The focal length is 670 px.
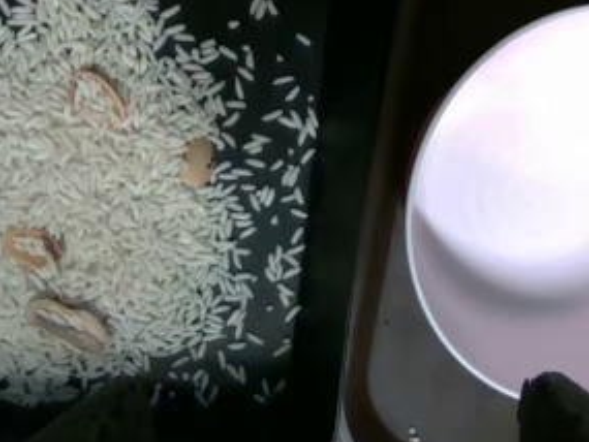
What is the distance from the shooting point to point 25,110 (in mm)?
207

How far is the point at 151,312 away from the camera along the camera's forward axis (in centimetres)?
22.7

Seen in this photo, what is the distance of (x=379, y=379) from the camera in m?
0.24

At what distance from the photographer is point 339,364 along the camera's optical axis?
0.21 metres

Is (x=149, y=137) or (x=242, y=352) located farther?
(x=242, y=352)

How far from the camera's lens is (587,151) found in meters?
0.23

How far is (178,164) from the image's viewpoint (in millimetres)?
215

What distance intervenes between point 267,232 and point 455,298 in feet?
0.22

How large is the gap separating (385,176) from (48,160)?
0.352 ft

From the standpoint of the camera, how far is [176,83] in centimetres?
21.2

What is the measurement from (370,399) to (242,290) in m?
0.06

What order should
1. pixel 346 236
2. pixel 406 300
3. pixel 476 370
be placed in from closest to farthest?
pixel 476 370 → pixel 346 236 → pixel 406 300

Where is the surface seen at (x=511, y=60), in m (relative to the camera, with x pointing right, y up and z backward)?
(0.069, 0.051, -0.206)

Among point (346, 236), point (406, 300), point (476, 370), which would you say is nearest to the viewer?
point (476, 370)

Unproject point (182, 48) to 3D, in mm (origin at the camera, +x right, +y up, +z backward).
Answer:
(-35, 54, -210)

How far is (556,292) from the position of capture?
240 mm

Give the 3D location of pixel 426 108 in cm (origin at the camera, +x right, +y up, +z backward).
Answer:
(4.5, 3.8, -22.1)

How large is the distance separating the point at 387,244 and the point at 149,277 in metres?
0.08

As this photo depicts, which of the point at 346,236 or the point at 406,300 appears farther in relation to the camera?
the point at 406,300

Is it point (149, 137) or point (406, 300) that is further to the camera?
point (406, 300)

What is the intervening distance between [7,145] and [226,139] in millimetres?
67

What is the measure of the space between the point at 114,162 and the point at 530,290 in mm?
150

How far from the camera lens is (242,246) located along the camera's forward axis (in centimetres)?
22.6
